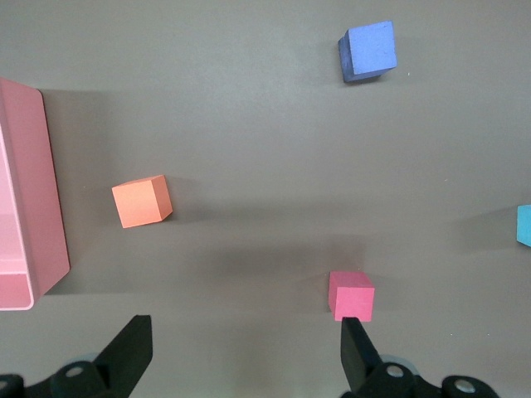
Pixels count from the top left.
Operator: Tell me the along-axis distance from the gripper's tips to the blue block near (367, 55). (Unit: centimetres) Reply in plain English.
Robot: Close to 28.2 cm.
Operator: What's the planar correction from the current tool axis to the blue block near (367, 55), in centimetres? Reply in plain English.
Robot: Just 14.2 cm to the right and 23.3 cm up.
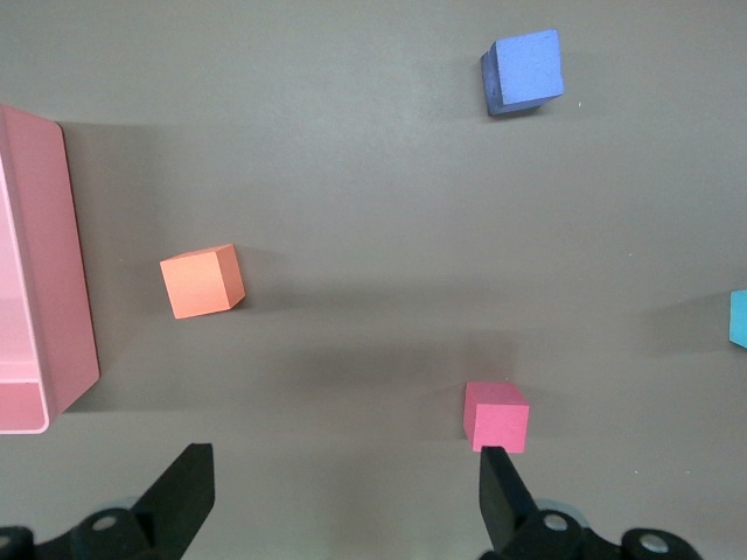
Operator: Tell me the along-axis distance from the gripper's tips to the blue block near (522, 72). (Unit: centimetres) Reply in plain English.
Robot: Close to 28.0 cm.
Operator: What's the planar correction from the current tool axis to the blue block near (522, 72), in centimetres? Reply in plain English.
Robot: Just 14.6 cm to the right and 23.8 cm up.
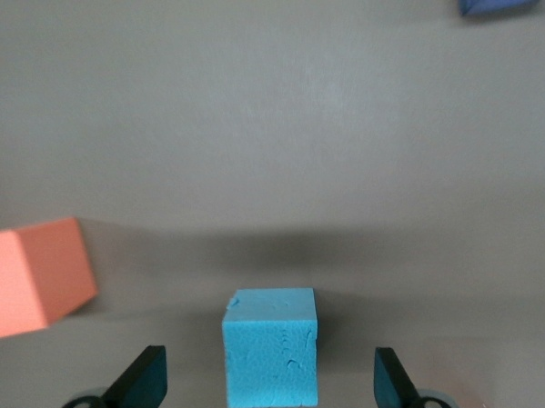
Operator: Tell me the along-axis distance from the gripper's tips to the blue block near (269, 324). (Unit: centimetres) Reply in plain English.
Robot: Close to 5.0 cm.
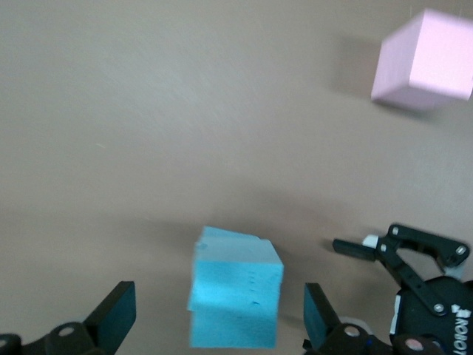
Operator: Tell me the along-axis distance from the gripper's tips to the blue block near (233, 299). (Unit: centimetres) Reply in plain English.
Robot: Close to 0.9 cm.
